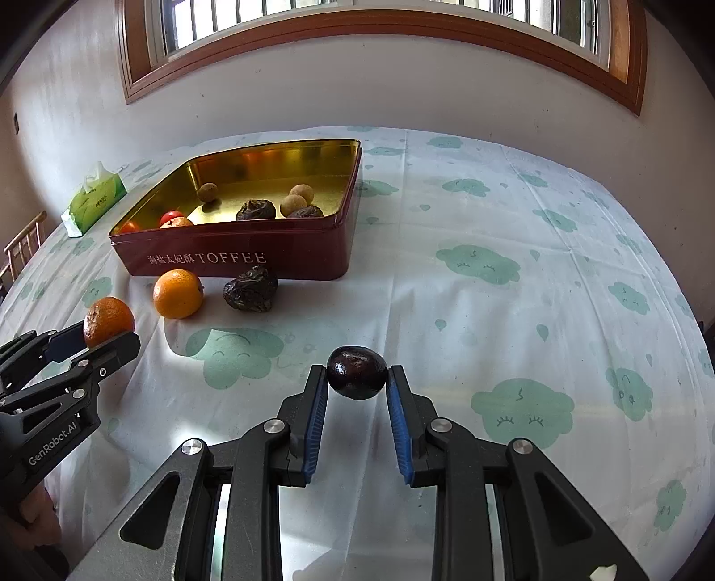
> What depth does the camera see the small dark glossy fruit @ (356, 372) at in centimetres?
11.0
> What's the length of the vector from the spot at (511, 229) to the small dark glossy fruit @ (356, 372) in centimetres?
22.8
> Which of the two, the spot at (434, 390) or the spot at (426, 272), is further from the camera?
spot at (426, 272)
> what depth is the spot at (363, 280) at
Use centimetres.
19.6
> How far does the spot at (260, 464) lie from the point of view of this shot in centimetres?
6.1
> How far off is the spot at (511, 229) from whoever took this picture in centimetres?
24.0
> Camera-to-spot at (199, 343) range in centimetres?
16.4
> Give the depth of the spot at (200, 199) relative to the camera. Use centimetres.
28.3
